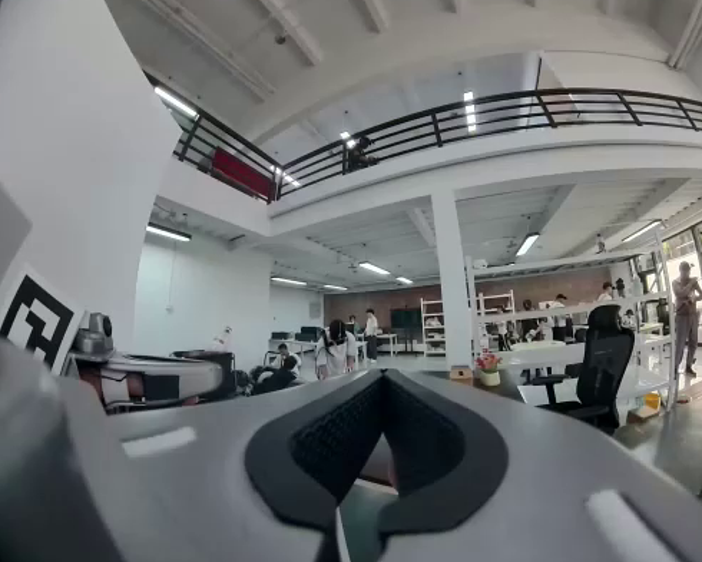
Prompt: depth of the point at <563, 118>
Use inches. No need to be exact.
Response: 51 inches

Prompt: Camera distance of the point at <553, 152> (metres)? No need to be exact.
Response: 1.20 metres

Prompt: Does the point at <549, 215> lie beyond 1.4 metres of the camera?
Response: yes

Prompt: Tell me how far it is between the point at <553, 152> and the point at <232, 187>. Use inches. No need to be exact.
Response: 149 inches

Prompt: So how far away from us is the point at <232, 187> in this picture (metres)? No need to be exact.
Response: 2.76 metres

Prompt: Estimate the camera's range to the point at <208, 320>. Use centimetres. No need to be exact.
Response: 324 centimetres

